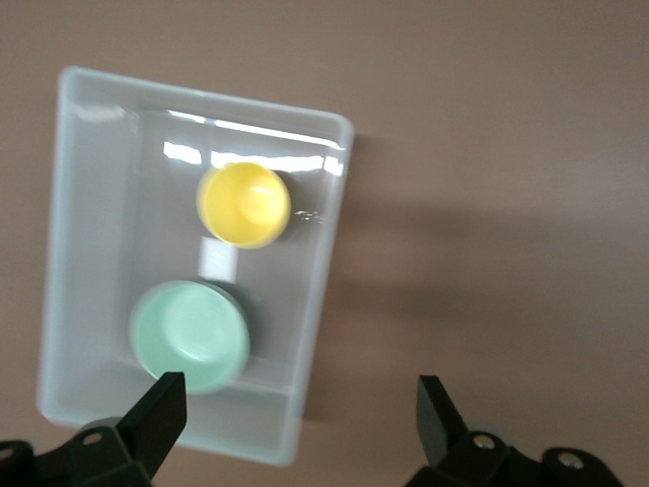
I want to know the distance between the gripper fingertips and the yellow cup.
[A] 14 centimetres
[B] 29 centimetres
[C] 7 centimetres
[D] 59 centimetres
[B]

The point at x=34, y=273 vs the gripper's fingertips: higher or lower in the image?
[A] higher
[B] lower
[A]

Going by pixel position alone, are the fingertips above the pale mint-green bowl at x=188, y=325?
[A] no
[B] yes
[A]

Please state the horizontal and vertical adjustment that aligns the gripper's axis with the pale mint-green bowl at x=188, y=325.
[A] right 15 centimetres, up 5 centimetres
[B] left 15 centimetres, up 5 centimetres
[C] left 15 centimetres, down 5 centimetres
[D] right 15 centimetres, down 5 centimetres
[C]

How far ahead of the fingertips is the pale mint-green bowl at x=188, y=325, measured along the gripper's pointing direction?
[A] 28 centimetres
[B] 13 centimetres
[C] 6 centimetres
[A]

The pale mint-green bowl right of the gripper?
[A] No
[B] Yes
[A]

